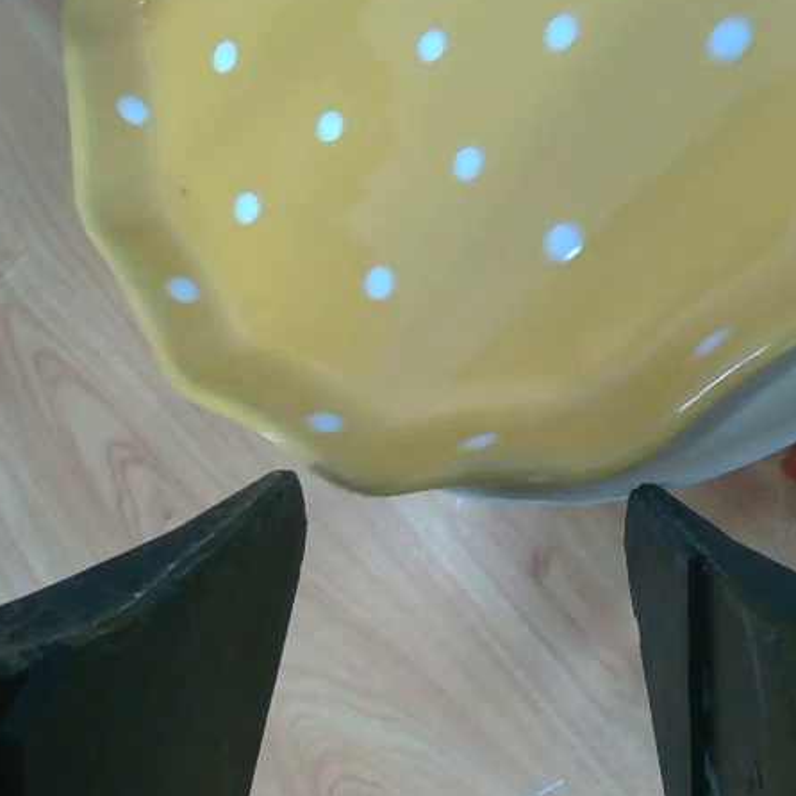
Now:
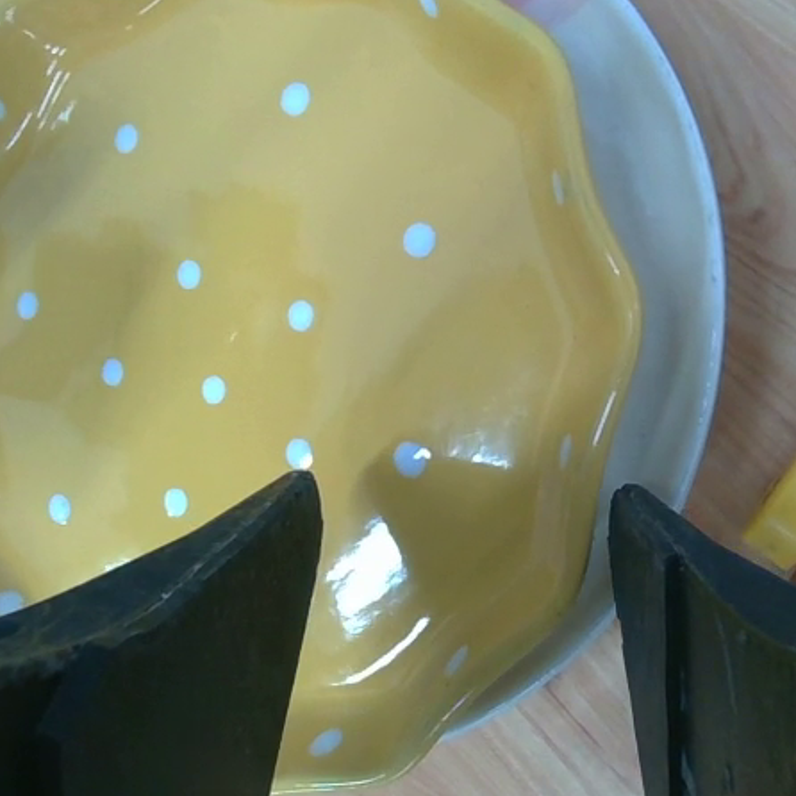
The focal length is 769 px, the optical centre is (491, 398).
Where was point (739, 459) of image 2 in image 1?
hidden
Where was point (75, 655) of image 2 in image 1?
on the gripper
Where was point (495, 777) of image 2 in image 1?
[480, 666]
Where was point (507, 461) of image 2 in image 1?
moved
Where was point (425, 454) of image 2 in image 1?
moved
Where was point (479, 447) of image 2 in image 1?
moved
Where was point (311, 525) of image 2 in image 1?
on the gripper
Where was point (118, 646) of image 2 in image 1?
on the gripper
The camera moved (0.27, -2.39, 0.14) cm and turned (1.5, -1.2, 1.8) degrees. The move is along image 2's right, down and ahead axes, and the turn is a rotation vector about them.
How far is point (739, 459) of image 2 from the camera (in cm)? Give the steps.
Match in image 1: hidden, so can't triangulate
Depth by eye ~ 19.0 cm
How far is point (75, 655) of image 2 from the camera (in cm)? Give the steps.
Match in image 1: it moves with the camera, so can't triangulate
Depth by eye ~ 6.5 cm
